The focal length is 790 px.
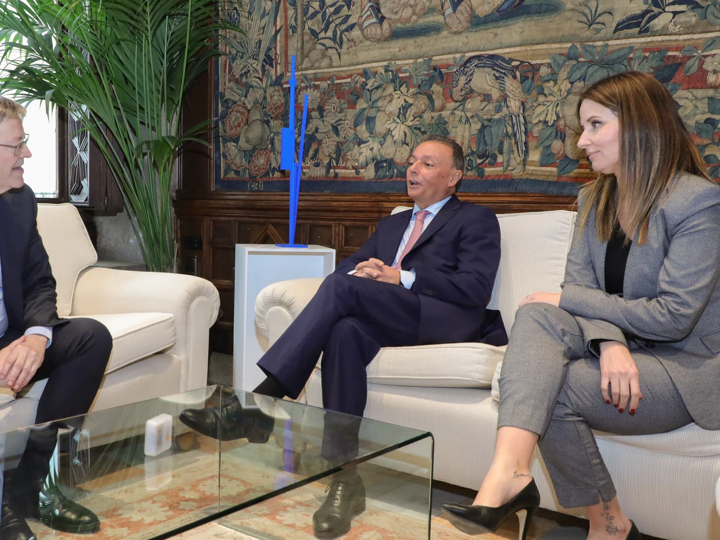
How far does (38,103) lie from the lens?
427cm

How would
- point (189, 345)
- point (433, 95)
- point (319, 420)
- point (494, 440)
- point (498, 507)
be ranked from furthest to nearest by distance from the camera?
point (433, 95), point (189, 345), point (494, 440), point (319, 420), point (498, 507)

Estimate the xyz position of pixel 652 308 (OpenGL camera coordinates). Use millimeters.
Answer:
(674, -91, -1914)

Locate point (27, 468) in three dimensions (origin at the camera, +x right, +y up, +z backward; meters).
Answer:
(-0.66, -0.39, -1.50)

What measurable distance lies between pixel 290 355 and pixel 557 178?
145 cm

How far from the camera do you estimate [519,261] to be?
2.76 m

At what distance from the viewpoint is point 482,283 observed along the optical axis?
8.72 ft

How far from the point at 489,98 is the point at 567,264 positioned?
4.34ft

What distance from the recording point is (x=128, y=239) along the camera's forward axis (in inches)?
175

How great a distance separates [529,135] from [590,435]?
1652 millimetres

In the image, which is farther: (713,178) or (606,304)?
(713,178)

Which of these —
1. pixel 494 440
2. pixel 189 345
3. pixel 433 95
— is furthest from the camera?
pixel 433 95

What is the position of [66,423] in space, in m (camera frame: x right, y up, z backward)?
(-0.66, -0.35, -1.73)

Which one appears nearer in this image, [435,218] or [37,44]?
[435,218]

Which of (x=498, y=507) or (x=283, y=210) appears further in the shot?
(x=283, y=210)

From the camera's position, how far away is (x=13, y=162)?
2.17 meters

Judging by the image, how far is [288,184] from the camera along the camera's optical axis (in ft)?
13.1

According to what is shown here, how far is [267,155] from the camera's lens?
4063 mm

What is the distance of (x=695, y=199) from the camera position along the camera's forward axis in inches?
76.6

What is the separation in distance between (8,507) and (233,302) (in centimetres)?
286

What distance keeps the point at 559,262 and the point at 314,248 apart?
43.9 inches

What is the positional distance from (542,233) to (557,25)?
0.94 m

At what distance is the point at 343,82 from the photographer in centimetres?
375
